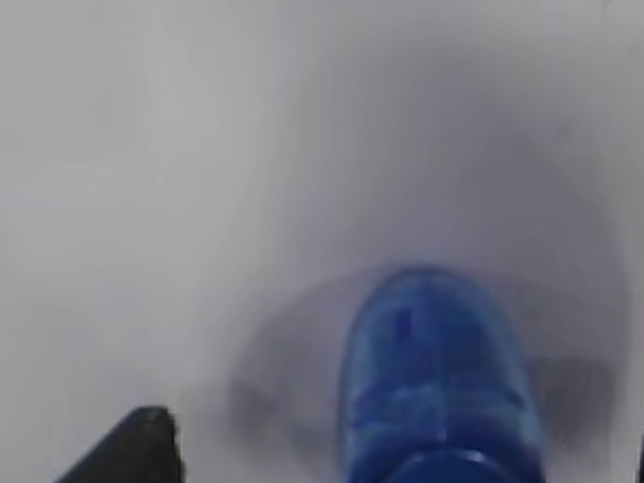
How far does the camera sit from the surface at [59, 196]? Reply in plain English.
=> Around 0.122 meters.
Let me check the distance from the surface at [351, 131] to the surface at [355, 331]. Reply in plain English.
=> Around 0.022 meters, point to point.
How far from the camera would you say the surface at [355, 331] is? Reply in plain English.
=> It's 0.118 meters away.
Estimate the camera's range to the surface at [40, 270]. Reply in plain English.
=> 0.125 meters or so.
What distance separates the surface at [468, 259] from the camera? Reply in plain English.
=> 0.122 meters or so.
